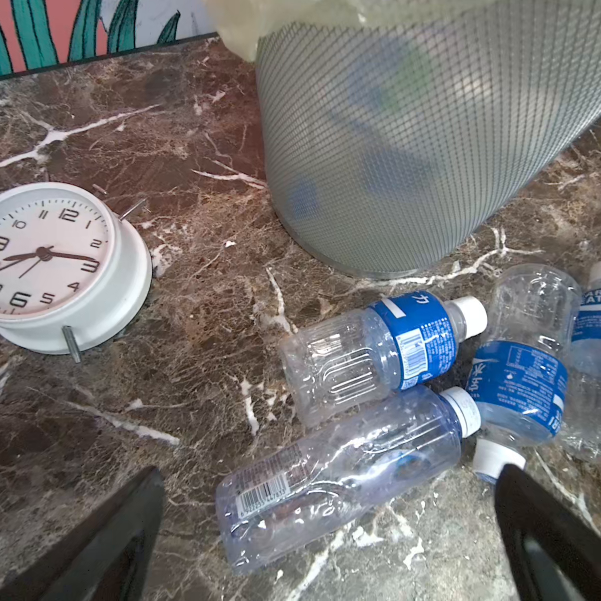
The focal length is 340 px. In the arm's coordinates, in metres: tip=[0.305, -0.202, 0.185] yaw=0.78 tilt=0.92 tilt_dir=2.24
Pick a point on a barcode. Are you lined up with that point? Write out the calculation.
Barcode: pixel (263, 494)
Where the gripper would land if lowered straight down: (295, 472)
Gap right in the picture ≈ -0.018 m
Gap up in the picture ≈ -0.010 m
Picture right, in the arm's axes = (cos(yaw), sin(yaw)) = (cos(0.78), sin(0.78)) = (0.711, 0.703)
Picture up, in the arm's axes = (-sin(yaw), cos(yaw)) = (-0.703, 0.711)
Move = gap right × picture right + gap up × picture up = -0.018 × (0.711, 0.703) + (-0.010) × (-0.703, 0.711) = (-0.006, -0.020) m
Goal = tip + move = (0.305, -0.202) + (-0.006, -0.020) = (0.299, -0.222) m
Distance to move = √((-0.006)² + (-0.020)²) = 0.021 m
Lined up (within 0.02 m)? 0.021 ≥ 0.02, so no
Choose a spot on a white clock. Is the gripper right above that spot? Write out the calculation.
White clock: pixel (46, 266)
Where the gripper would land if lowered straight down: (295, 472)
Gap right in the picture ≈ -0.177 m
Gap up in the picture ≈ 0.121 m
Picture right, in the arm's axes = (cos(yaw), sin(yaw)) = (cos(0.78), sin(0.78)) = (0.711, 0.703)
Picture up, in the arm's axes = (-sin(yaw), cos(yaw)) = (-0.703, 0.711)
Move = gap right × picture right + gap up × picture up = -0.177 × (0.711, 0.703) + 0.121 × (-0.703, 0.711) = (-0.211, -0.038) m
Goal = tip + move = (0.305, -0.202) + (-0.211, -0.038) = (0.094, -0.240) m
Distance to move = √((-0.211)² + (-0.038)²) = 0.214 m
Lined up (within 0.02 m)? 0.214 ≥ 0.02, so no
